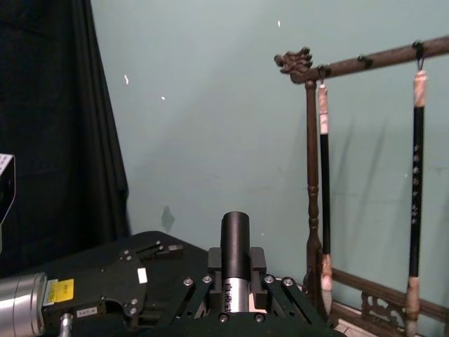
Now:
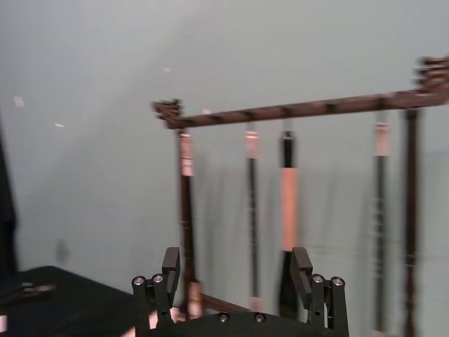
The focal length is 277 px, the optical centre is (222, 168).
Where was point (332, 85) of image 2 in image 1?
out of view
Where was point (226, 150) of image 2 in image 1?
[375, 99]
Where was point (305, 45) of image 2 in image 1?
out of view
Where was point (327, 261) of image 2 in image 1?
out of view
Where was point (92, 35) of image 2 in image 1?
out of view
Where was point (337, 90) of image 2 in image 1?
out of view
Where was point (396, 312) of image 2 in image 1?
out of view
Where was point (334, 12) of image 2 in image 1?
out of view
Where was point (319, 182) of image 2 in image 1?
out of view
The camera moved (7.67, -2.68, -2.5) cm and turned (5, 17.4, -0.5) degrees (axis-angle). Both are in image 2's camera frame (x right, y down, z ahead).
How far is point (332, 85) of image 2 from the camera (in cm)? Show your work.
Same point in image 1: out of view, so can't triangulate
Depth by eye ≈ 35.1 cm
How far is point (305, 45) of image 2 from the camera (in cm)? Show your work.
Same point in image 1: out of view, so can't triangulate
Depth by eye ≈ 36.5 cm
